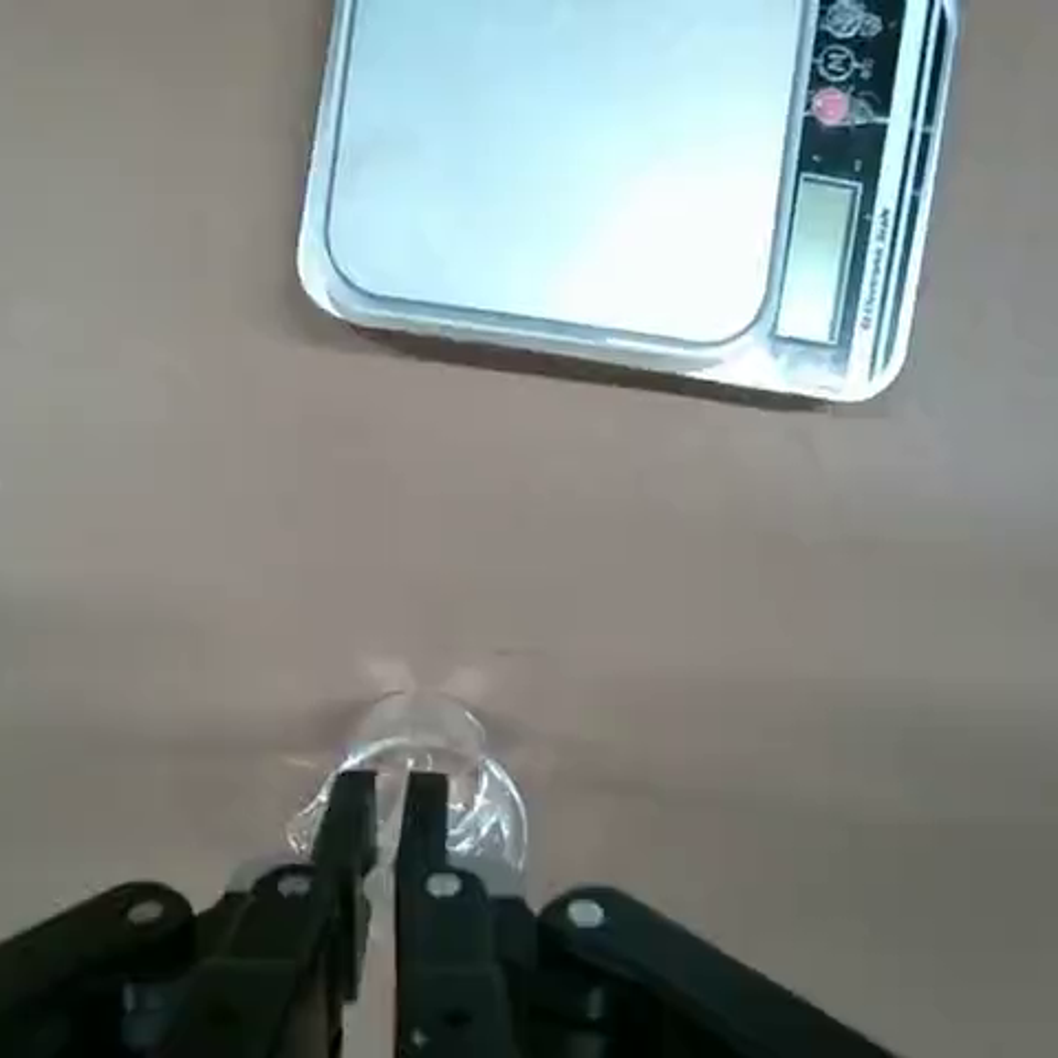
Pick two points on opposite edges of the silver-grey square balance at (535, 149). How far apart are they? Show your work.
Real size ≈ 20.1 cm
Edges: (317, 118), (928, 205)
Size in pixels = √((928 - 317)² + (205 - 118)²) = 617 px
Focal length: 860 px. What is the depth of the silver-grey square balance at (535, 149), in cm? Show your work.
Depth = focal length × real size / size in pixels = 860 × 20.1 / 617 = 28.0 cm
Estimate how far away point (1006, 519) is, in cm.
30.7
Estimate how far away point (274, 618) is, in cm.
29.7
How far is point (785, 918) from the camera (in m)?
0.31
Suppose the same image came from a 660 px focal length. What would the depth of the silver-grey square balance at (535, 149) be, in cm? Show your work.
Depth = focal length × real size / size in pixels = 660 × 20.1 / 617 = 21.5 cm
